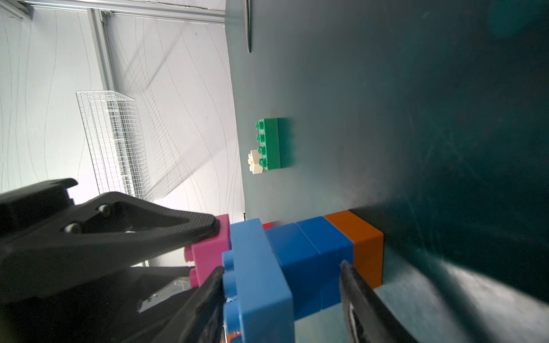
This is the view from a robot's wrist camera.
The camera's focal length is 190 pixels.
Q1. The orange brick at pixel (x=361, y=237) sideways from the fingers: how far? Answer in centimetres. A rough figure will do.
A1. Roughly 4 centimetres right.

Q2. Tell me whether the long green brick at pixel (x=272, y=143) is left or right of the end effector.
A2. Going by the photo, left.

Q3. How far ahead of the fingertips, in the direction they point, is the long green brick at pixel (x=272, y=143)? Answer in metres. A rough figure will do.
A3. Around 0.18 metres to go.

